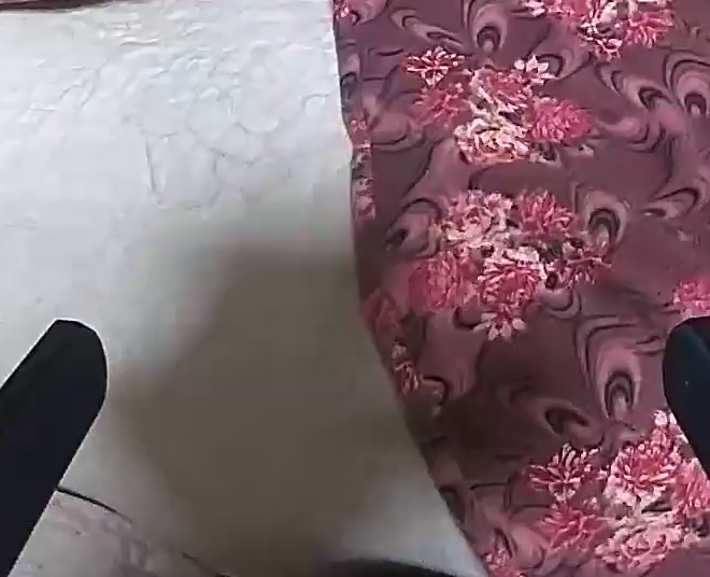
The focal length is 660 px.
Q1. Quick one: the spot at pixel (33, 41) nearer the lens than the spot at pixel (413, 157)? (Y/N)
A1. N

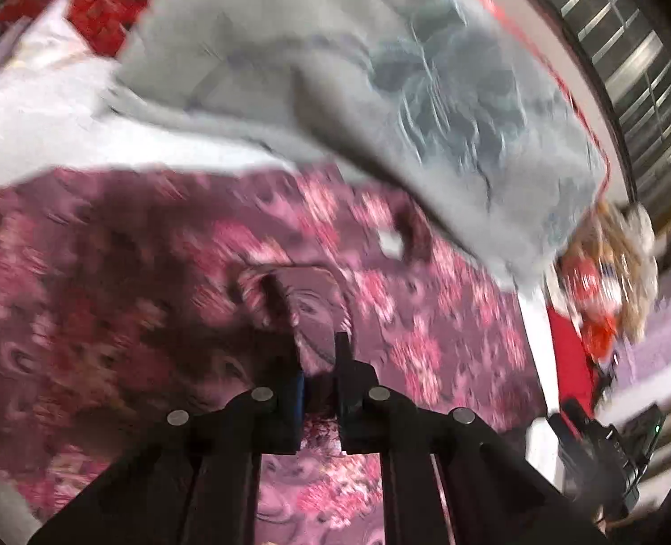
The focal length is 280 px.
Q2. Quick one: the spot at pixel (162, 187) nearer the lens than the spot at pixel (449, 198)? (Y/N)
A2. Y

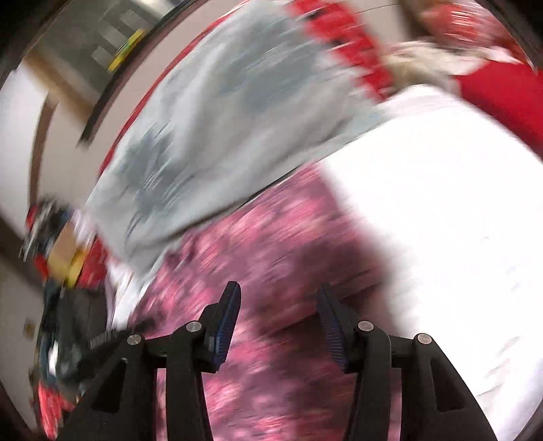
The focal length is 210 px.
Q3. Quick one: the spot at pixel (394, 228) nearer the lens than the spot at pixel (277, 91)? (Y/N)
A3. Y

